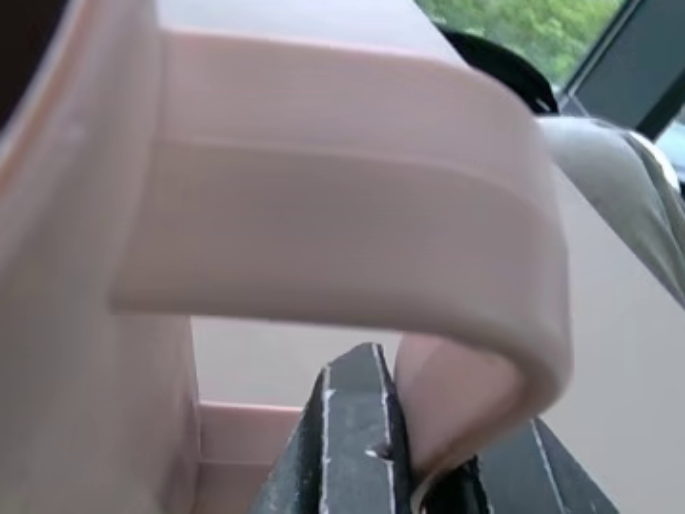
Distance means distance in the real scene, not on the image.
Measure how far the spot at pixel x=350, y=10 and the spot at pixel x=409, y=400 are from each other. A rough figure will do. 34 cm
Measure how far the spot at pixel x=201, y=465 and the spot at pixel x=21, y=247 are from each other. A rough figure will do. 6 cm
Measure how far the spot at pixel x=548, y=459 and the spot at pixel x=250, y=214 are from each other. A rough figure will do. 4 cm
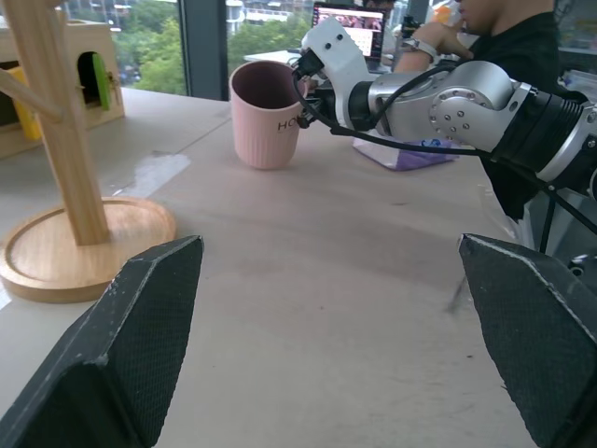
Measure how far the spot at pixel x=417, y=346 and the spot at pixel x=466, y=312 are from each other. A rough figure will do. 6 cm
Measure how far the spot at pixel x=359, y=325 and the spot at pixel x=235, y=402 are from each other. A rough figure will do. 10 cm
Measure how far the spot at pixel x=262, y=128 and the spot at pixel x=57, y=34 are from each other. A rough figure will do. 23 cm
